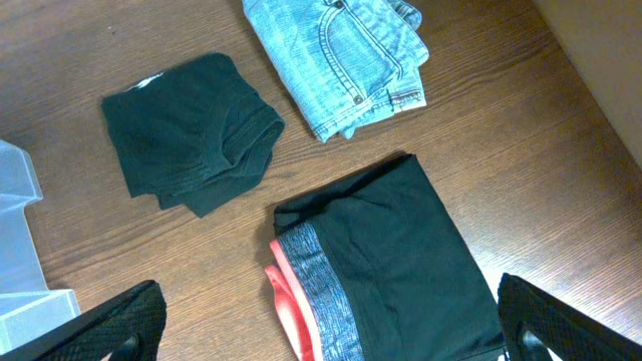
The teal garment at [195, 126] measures 16.3 centimeters across.
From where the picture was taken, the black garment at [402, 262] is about 33.4 centimeters away.
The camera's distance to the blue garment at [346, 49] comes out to 35.2 centimeters.
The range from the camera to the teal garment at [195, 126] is 33.8 centimeters.
